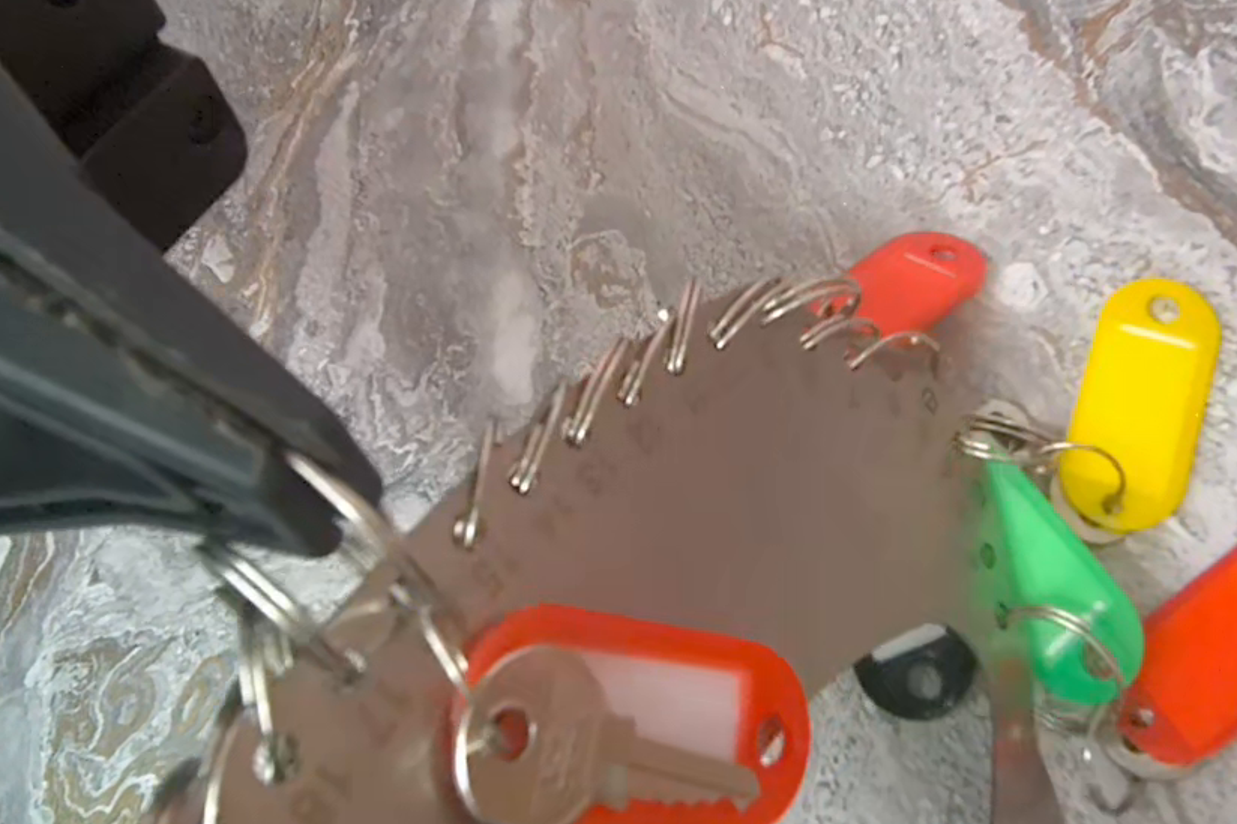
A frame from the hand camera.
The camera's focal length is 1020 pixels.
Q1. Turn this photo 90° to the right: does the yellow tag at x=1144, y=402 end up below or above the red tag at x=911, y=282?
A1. below

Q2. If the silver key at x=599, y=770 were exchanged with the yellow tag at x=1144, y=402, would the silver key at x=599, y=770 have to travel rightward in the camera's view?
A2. yes

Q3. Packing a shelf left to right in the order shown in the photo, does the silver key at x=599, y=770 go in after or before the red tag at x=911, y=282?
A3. before

